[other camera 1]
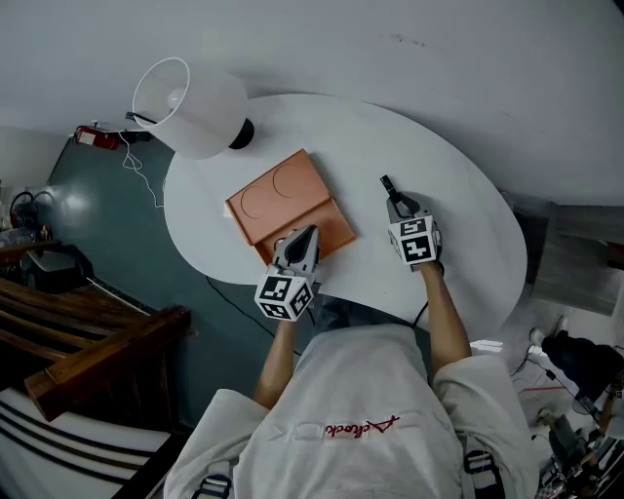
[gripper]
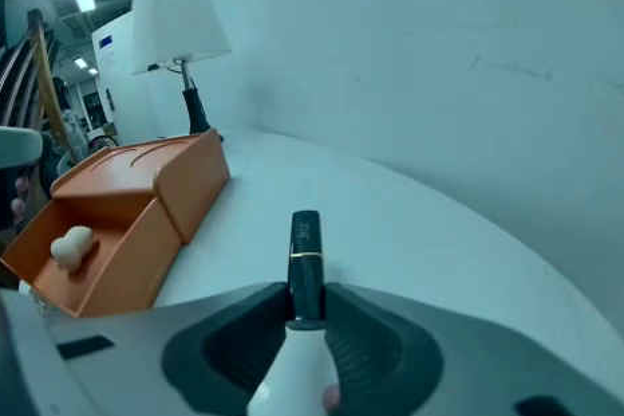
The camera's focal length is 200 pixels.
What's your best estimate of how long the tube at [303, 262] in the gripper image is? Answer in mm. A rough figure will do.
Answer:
71 millimetres
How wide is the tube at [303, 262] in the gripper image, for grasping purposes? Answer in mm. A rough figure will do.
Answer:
20 millimetres
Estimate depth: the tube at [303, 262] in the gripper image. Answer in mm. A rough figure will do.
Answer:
115 millimetres
